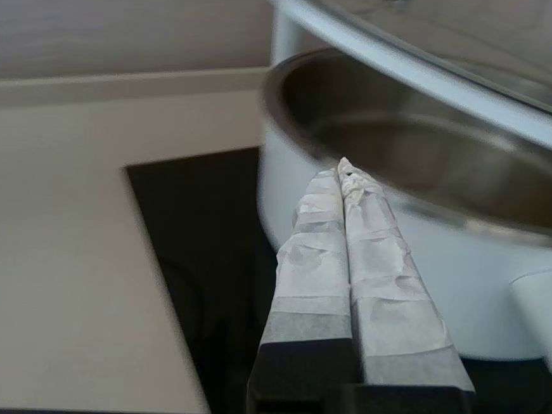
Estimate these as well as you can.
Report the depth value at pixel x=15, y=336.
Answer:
~263 millimetres
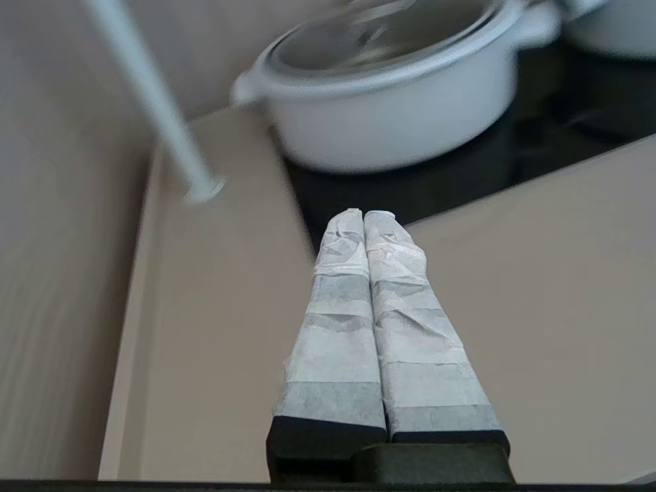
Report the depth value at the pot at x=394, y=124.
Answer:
~492 millimetres
